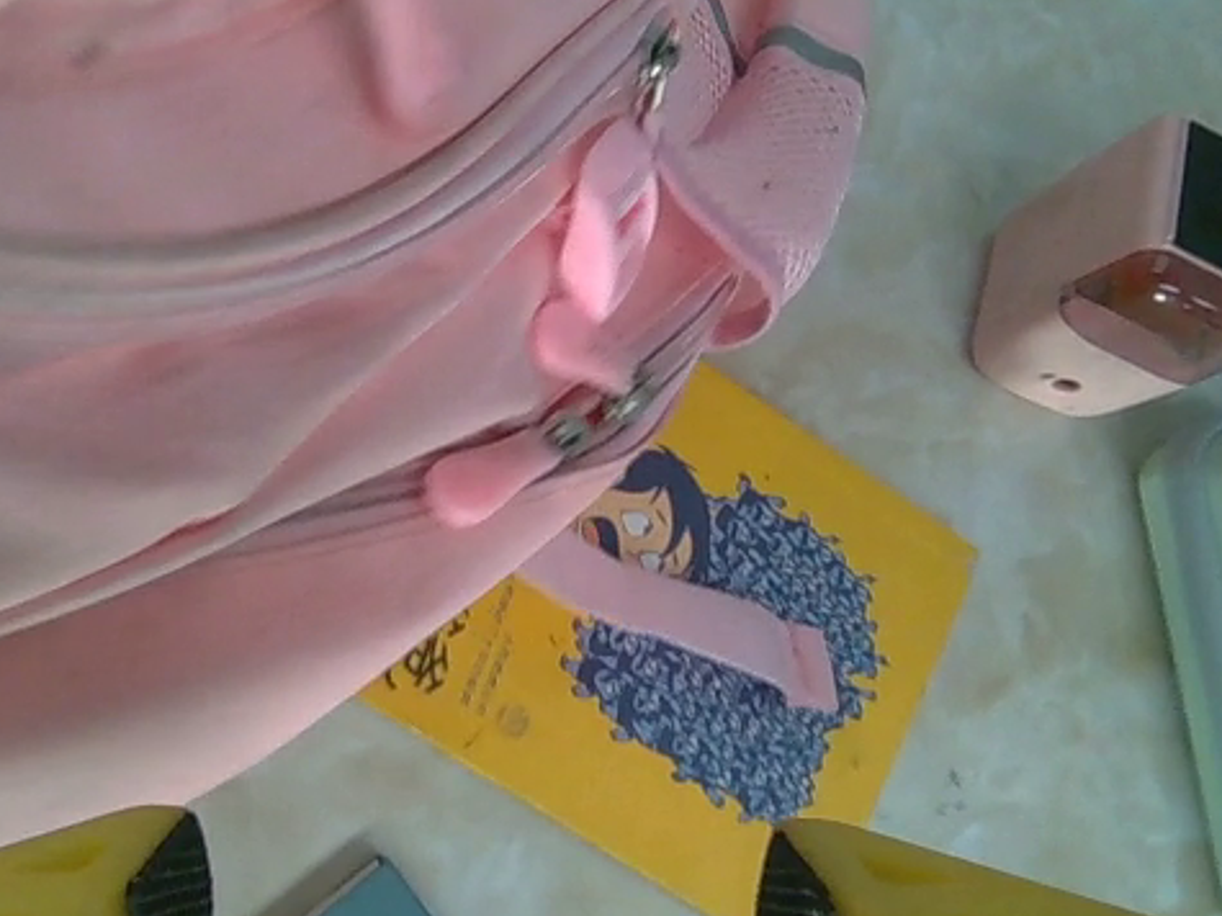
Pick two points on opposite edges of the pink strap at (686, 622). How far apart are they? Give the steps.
True size ~ 1.8 cm
Edges: (677, 643), (702, 587)
Size in pixels = sqrt((702 - 677)**2 + (643 - 587)**2) = 61 px
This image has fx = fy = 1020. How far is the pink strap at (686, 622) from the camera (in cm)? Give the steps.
Depth = focal length * true size / size in pixels = 1020 * 1.8 / 61 = 30.1 cm
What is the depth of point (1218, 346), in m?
0.29
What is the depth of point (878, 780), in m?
0.29
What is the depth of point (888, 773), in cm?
29.6
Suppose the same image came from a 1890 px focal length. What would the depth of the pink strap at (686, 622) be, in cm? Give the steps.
Depth = focal length * true size / size in pixels = 1890 * 1.8 / 61 = 55.8 cm
